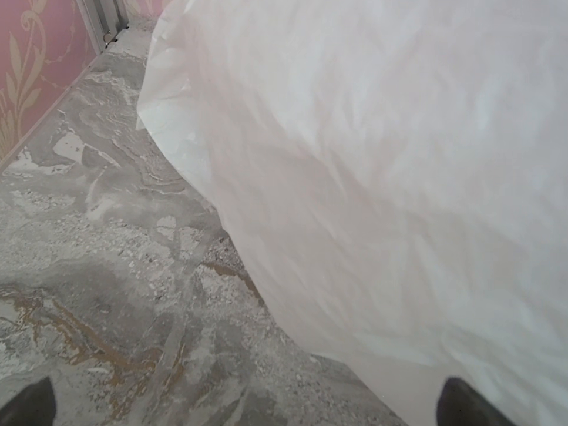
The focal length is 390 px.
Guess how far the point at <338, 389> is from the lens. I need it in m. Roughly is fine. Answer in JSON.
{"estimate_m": 0.17}

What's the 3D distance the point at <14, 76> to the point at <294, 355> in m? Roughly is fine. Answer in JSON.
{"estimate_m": 0.35}

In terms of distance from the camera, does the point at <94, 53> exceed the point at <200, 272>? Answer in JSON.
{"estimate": true}

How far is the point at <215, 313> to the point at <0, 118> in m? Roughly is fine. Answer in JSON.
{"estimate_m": 0.29}

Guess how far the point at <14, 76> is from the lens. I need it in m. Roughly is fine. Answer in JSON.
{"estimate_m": 0.33}

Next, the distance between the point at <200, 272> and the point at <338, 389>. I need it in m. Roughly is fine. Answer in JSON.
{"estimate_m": 0.08}

